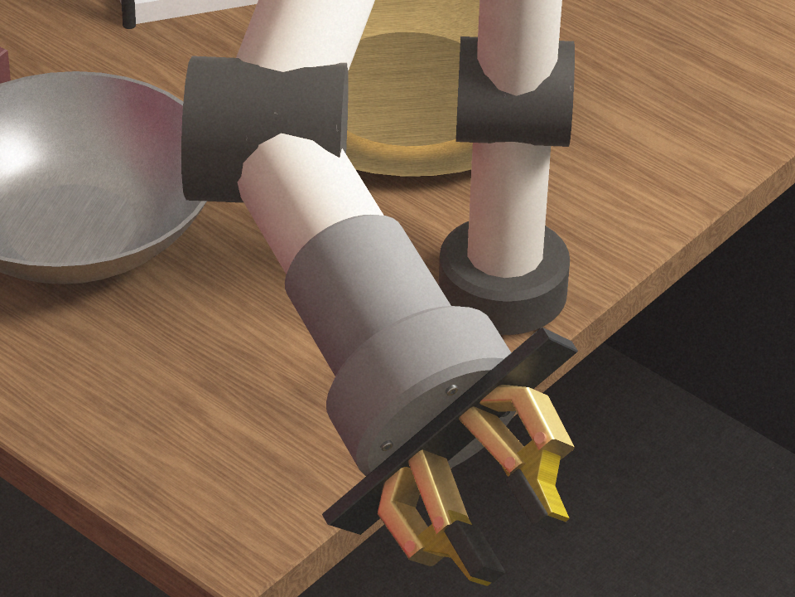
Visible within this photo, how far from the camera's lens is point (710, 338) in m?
2.546

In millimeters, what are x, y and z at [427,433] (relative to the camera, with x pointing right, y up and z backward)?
(12, -51, -1047)

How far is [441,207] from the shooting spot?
67.81 inches

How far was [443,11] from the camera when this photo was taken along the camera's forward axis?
1.857 metres

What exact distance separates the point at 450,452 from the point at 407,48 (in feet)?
2.649

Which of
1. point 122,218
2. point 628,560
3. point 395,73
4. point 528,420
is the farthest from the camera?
point 628,560

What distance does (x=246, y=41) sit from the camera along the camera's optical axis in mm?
1136

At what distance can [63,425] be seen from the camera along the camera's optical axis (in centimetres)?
157.4

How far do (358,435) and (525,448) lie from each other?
64 mm

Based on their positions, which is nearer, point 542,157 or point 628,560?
point 542,157

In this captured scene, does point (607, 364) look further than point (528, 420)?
Yes

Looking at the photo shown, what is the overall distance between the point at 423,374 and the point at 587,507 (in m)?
1.485

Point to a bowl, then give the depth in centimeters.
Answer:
(88, 176), 173.0 centimeters

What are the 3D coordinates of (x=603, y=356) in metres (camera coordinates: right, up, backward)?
(0.198, -0.056, -2.641)

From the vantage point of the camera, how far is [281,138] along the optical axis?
1107 millimetres

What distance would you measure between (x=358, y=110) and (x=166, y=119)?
13.8 cm

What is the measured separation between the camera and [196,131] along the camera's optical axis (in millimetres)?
1109

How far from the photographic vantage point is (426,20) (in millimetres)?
1854
